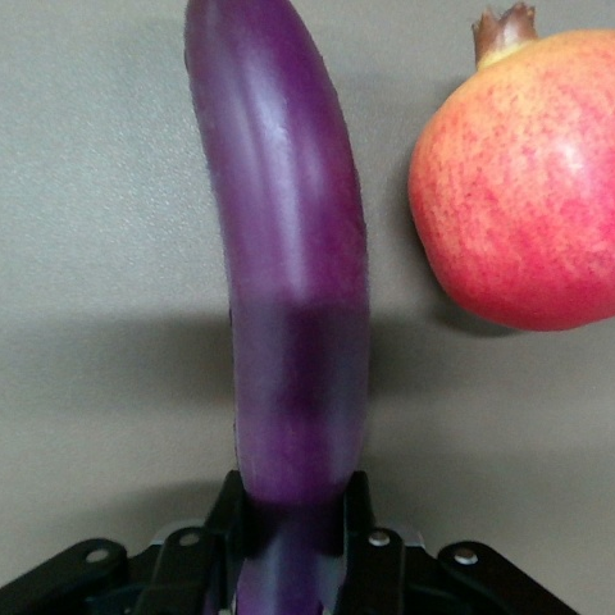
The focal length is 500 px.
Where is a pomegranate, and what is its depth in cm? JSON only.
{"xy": [566, 180], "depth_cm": 11.3}
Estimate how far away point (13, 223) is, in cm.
14.8
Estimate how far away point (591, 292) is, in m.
0.123
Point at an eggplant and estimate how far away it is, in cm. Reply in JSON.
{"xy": [292, 294], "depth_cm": 11.7}
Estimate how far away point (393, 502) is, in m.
0.178
